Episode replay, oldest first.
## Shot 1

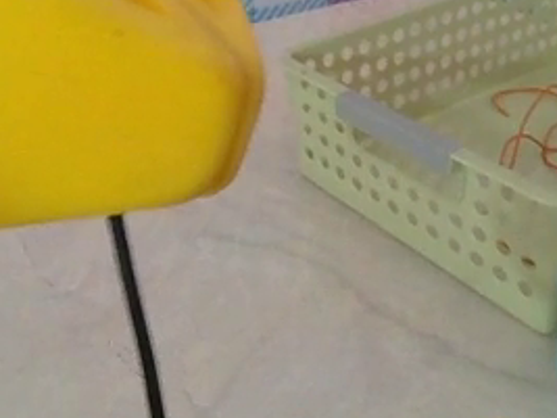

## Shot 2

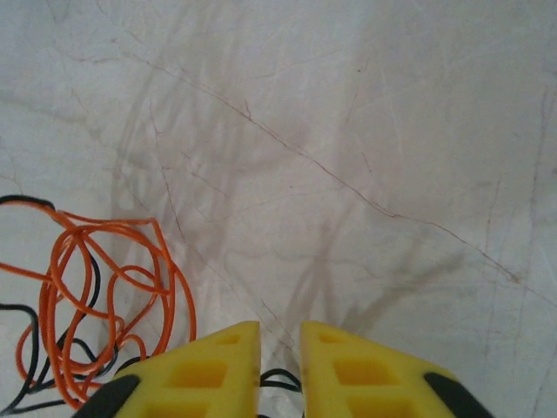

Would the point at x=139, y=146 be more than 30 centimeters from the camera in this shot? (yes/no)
No
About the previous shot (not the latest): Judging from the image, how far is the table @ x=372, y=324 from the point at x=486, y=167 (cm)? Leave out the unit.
9.6
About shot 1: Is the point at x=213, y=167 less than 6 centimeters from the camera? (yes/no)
No
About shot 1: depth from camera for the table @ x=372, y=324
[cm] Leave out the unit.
40.7
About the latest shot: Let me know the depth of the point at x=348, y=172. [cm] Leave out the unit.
11.0
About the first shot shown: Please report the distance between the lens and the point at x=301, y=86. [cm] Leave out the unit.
47.5
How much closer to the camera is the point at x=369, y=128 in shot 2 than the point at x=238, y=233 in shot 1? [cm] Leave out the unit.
36.4
